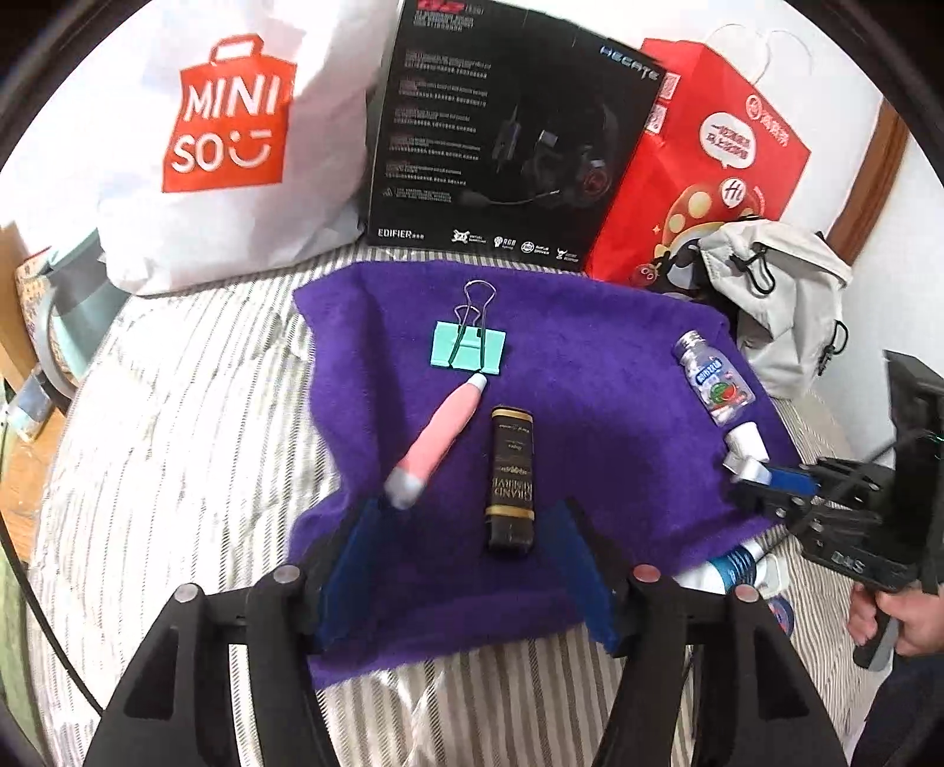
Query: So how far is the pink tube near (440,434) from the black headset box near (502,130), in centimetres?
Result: Estimated: 23.0cm.
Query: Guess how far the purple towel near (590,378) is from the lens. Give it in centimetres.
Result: 23.6cm, roughly.
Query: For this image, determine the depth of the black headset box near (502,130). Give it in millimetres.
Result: 214mm.
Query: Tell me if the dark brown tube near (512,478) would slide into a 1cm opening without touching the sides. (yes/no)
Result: no
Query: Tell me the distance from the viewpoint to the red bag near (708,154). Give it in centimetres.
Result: That's 20.3cm.
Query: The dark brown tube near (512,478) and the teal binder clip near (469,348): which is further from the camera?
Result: I think the teal binder clip.
